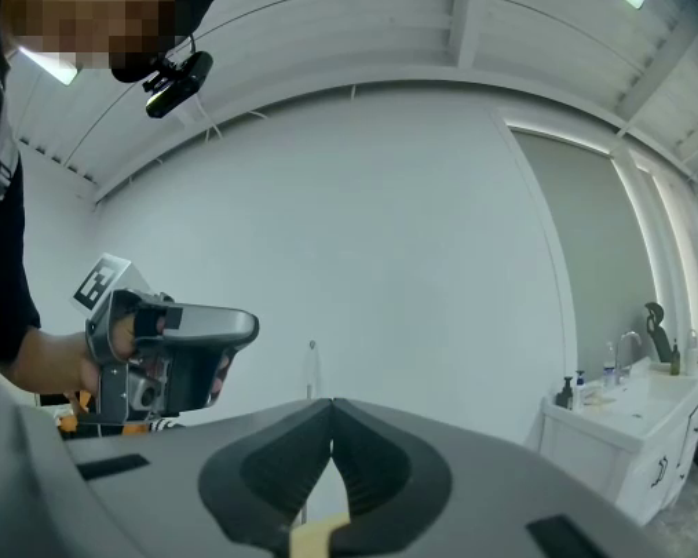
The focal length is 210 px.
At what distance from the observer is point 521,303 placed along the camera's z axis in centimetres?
76.3

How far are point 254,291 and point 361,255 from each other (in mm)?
533

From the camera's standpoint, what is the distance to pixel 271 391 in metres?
0.80

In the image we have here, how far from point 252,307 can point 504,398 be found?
3.889 feet

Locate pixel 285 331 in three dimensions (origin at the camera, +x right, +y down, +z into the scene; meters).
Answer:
(-0.277, 0.227, 0.867)

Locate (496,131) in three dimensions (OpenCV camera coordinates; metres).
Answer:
(0.907, -0.922, 1.018)

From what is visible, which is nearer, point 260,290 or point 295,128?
point 260,290

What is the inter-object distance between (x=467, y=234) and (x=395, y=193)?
0.38m

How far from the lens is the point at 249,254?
3.274ft

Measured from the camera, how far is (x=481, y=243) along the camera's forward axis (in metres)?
0.85

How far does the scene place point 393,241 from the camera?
2.981ft

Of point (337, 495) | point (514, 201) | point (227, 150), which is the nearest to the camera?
point (337, 495)

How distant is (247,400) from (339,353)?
0.50 meters

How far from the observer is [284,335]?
86.3 centimetres

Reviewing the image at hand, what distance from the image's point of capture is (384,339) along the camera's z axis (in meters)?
0.81

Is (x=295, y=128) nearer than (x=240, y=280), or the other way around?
(x=240, y=280)

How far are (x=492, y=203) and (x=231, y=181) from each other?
1475mm

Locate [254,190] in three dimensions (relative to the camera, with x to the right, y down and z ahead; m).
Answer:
(-0.542, -0.522, 1.109)

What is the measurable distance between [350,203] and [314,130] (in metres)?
0.64

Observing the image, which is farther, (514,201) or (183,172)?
(183,172)

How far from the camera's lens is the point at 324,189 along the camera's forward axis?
1.03 metres

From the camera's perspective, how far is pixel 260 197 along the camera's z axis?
1.09m

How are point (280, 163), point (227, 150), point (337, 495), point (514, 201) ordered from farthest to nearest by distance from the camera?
point (227, 150) → point (280, 163) → point (514, 201) → point (337, 495)
